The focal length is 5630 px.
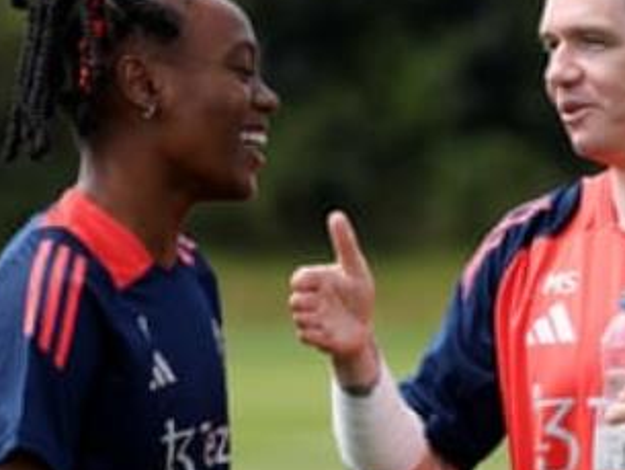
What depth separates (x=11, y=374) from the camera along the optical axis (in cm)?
898

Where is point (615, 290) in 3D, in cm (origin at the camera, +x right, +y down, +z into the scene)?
(57, 10, 1056)

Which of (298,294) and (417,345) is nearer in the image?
(298,294)

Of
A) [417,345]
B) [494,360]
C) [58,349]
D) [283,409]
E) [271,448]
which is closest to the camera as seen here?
[58,349]

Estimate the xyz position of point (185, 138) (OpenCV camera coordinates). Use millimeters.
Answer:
(-217, -165, 9621)

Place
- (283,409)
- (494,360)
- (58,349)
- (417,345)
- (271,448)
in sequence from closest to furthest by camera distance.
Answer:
(58,349) → (494,360) → (271,448) → (283,409) → (417,345)

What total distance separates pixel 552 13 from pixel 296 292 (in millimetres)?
720

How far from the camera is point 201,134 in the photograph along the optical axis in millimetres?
9644

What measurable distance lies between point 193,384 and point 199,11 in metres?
0.64

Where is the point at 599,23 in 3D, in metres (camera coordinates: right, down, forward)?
(0.53, -0.39, 10.40)

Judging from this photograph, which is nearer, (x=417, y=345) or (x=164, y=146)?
(x=164, y=146)

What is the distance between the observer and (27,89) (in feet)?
31.2

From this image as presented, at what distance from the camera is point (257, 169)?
10002mm

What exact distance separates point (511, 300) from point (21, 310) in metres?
2.07

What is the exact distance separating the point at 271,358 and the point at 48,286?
6328 cm

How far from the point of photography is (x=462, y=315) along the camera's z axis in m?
11.2

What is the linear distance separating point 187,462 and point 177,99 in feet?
2.03

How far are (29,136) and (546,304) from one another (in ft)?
4.92

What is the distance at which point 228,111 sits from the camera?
968cm

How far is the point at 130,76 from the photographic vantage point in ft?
31.2

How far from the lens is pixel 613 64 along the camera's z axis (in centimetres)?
1040

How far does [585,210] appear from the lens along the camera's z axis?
10.9 metres

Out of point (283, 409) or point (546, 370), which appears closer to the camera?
point (546, 370)
